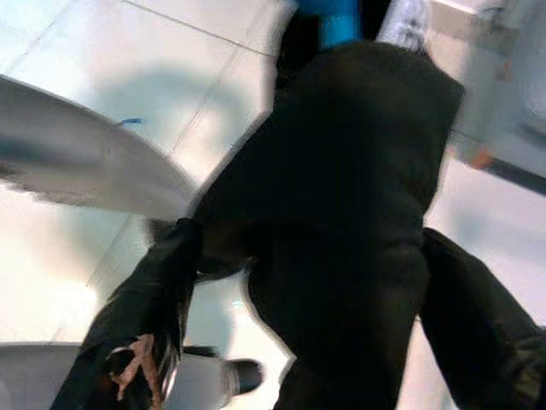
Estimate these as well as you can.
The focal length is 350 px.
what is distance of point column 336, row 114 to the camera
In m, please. Estimated at 0.086m.
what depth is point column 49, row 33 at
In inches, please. 37.8in from the camera.
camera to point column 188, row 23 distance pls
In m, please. About 1.019m from the camera.
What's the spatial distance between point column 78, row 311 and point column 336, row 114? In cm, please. Around 78.5cm, point to point.
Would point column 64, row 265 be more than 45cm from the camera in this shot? Yes.
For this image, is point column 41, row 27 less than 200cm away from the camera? Yes.
